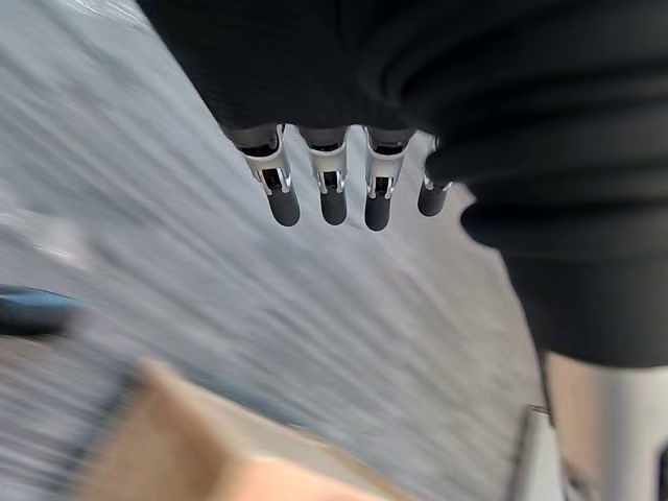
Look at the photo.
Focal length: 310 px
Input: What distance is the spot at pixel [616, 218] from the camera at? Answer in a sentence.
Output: The distance from the camera to the spot at pixel [616, 218] is 74 mm.
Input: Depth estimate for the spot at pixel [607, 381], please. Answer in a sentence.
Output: The spot at pixel [607, 381] lies at roughly 97 mm from the camera.
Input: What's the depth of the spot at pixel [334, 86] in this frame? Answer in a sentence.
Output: The spot at pixel [334, 86] appears at a camera distance of 80 mm.
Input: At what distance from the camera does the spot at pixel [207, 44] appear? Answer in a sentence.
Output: The spot at pixel [207, 44] is at a depth of 76 mm.
